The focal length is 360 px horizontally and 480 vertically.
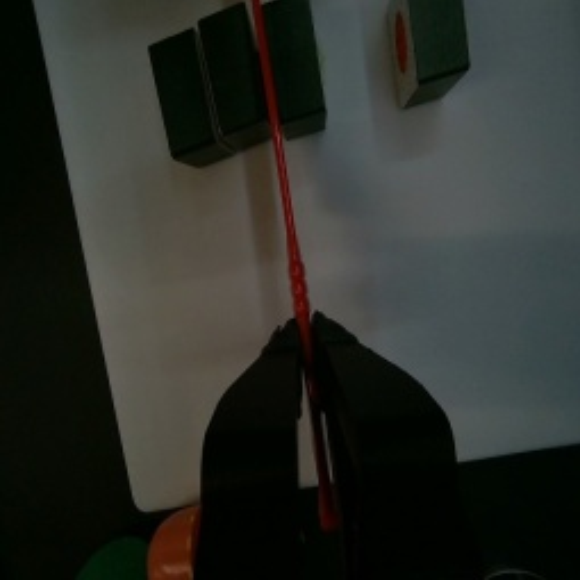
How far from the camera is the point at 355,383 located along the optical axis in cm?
8.9

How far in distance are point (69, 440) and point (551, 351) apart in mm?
279

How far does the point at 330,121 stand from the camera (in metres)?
0.179

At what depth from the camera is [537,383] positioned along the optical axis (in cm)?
18.2

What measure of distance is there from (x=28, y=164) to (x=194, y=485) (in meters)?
0.169

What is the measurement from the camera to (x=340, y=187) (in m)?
0.182

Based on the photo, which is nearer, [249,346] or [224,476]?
[224,476]

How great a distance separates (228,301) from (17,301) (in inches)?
5.18

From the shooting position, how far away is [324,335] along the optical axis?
0.116m

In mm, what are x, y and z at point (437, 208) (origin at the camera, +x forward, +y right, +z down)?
(178, 75, -31)

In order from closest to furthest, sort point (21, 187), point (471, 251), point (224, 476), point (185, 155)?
point (224, 476) → point (185, 155) → point (471, 251) → point (21, 187)

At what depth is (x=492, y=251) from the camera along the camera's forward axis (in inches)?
6.98

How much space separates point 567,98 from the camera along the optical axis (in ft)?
0.542

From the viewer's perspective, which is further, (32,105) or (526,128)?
(32,105)

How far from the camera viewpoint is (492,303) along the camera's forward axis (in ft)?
0.592

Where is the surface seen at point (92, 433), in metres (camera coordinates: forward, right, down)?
(0.218, -0.122, 0.066)

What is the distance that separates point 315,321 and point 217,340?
0.289ft

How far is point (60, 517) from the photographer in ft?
0.750

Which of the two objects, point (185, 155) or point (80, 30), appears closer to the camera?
point (185, 155)

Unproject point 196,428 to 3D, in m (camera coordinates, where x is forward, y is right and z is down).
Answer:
(0.208, -0.055, 0.061)

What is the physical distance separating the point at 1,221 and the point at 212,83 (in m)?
0.157

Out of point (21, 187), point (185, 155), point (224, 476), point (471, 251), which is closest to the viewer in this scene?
point (224, 476)

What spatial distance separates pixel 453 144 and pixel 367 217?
4.9 cm
